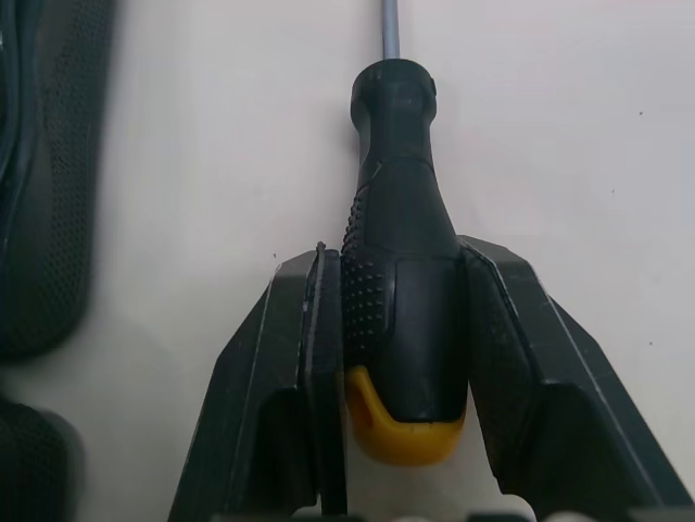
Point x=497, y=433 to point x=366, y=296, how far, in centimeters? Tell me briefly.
I get 3.1 centimeters.

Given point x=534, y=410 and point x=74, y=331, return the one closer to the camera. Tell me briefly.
Point x=534, y=410 is nearer.

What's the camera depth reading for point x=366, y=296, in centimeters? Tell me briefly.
Point x=366, y=296 sits about 7.9 centimeters away.

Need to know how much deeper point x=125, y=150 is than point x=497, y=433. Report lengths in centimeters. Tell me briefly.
Just about 4.3 centimeters.

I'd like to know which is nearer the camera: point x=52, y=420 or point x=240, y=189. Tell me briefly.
Looks like point x=52, y=420.

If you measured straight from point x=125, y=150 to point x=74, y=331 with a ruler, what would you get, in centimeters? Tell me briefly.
Around 4.7 centimeters, point to point.

